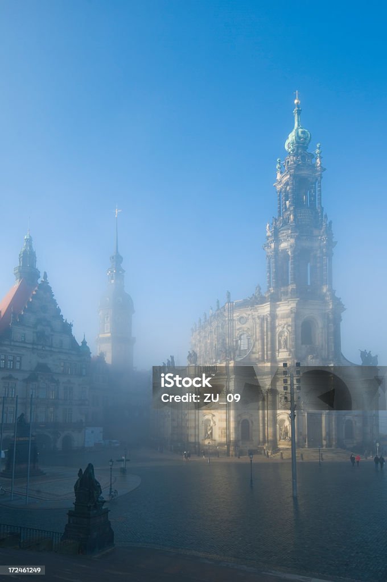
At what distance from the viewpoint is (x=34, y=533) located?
24438 mm

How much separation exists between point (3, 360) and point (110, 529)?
168 ft

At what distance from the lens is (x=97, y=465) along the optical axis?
5484 centimetres

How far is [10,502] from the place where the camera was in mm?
33406

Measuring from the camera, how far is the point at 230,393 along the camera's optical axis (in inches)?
2776

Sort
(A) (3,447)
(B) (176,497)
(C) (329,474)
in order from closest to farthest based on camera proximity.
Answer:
(B) (176,497), (C) (329,474), (A) (3,447)

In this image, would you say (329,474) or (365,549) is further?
(329,474)

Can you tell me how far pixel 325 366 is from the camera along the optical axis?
70375mm

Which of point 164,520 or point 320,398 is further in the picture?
point 320,398

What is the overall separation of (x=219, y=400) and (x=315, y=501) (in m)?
39.5

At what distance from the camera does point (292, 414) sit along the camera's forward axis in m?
35.4

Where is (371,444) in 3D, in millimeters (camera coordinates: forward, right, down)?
(68500, 24713, 21392)

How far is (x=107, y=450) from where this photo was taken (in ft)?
242

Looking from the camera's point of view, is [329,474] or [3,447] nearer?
[329,474]

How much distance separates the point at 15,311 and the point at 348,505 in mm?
58521

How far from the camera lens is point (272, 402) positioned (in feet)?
230

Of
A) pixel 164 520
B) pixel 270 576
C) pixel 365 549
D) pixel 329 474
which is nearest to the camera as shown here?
pixel 270 576

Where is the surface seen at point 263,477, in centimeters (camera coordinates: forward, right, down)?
(4359, 617, 1648)

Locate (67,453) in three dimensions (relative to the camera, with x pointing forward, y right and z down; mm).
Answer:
(70438, -18012, 23298)

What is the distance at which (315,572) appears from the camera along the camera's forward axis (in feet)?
60.0

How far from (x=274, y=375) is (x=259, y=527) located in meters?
46.9

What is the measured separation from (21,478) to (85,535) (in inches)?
1039

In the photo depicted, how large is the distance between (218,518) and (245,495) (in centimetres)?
757
